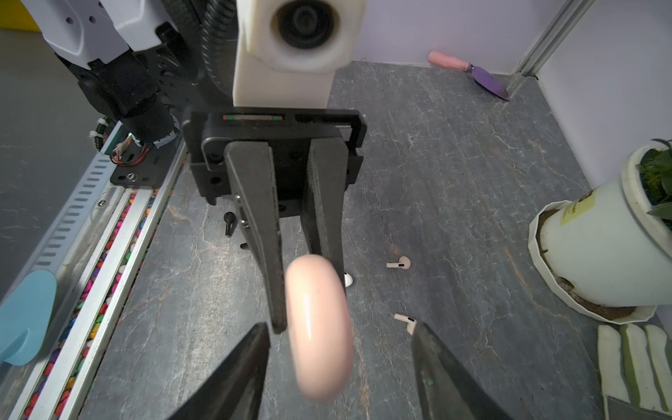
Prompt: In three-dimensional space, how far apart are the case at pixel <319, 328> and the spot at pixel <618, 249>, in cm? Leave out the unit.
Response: 35.6

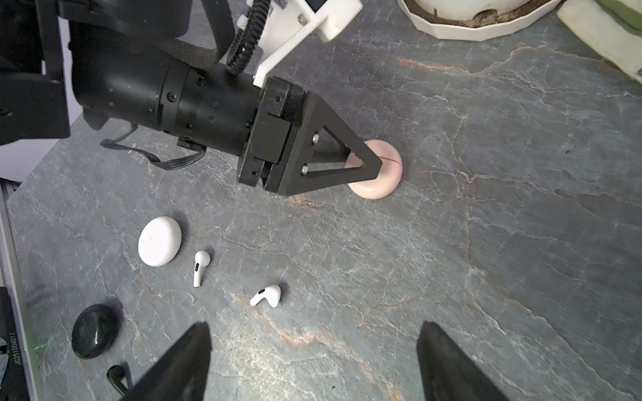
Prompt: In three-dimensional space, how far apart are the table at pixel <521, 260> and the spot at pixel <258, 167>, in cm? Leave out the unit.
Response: 19.3

